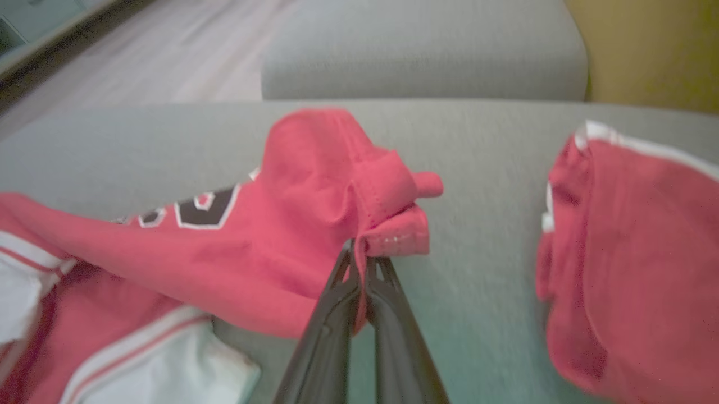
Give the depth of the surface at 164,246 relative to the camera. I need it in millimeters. The camera is 159 mm from the surface at 164,246.
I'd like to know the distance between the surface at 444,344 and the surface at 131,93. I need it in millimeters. Around 1642 mm.
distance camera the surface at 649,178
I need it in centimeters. Maybe 14.1 cm.
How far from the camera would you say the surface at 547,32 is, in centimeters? I'd say 41.8 cm.
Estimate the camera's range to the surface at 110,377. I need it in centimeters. About 14.5 cm from the camera.
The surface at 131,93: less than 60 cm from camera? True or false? false
